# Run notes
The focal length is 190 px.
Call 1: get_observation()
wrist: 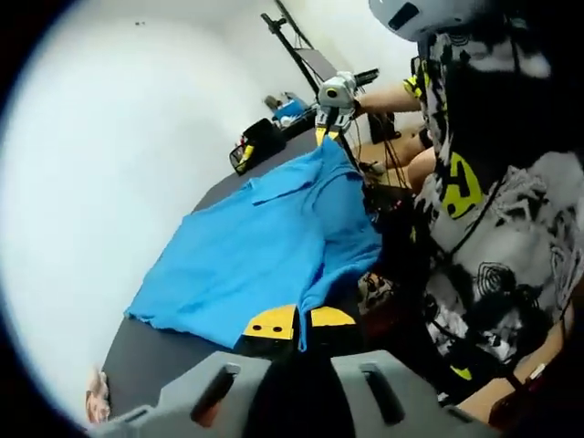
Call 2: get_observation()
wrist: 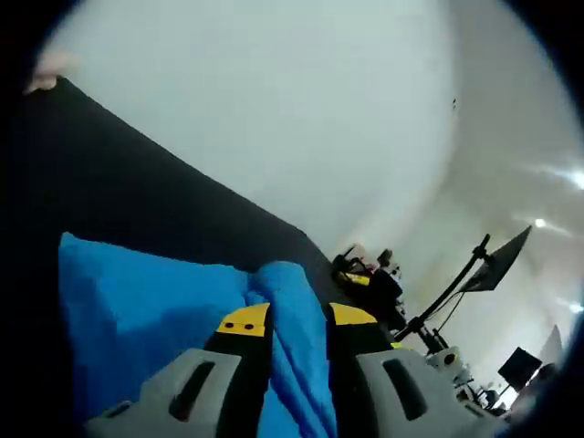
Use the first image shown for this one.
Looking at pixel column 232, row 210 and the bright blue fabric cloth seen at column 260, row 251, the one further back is pixel column 232, row 210.
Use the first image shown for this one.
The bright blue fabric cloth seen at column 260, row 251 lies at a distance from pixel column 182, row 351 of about 172 millimetres.
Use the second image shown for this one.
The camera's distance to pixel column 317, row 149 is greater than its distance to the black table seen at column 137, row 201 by 433 millimetres.
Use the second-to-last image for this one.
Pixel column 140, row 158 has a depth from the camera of 589 millimetres.
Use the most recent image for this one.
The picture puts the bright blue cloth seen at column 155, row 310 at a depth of 104 millimetres.
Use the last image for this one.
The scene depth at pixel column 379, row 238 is 1625 millimetres.
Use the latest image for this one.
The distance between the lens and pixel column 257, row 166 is 533 millimetres.
